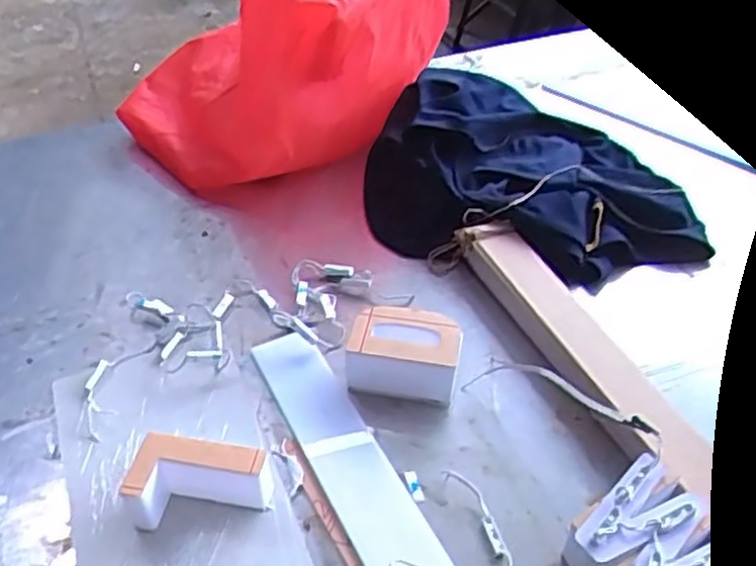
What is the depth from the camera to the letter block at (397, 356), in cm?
57.1
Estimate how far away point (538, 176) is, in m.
0.70
